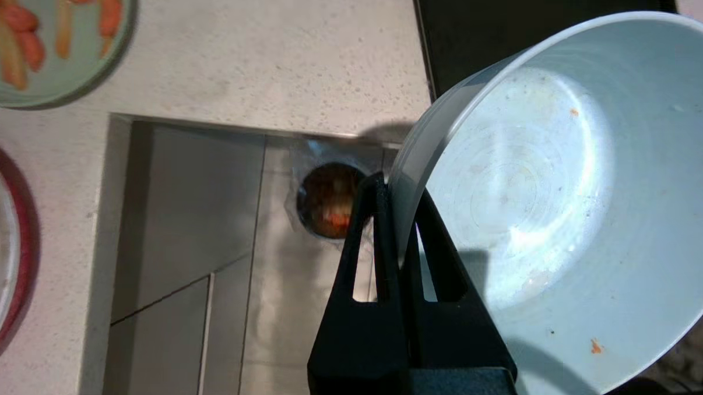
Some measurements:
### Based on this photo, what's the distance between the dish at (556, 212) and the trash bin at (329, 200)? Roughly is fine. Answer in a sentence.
Measured in 3D, the distance from the dish at (556, 212) to the trash bin at (329, 200) is 775 mm.

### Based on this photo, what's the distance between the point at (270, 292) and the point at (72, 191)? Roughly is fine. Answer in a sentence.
Measured in 3D, the distance from the point at (270, 292) to the point at (72, 191) is 860 mm.

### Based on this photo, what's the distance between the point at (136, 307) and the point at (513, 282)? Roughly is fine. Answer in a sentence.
Measured in 3D, the distance from the point at (136, 307) to the point at (513, 282) is 484 mm.

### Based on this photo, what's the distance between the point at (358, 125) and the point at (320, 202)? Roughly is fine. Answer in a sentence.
Measured in 3D, the distance from the point at (358, 125) to the point at (320, 202) is 557 mm.

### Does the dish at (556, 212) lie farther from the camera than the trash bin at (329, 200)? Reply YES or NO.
NO

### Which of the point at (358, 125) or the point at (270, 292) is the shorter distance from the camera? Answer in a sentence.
Comparing how far the point at (358, 125) and the point at (270, 292) are from the camera, the nearer is the point at (358, 125).

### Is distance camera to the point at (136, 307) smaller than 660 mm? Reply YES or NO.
YES

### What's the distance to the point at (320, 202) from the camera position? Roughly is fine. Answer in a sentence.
By my estimate, the point at (320, 202) is 913 mm from the camera.

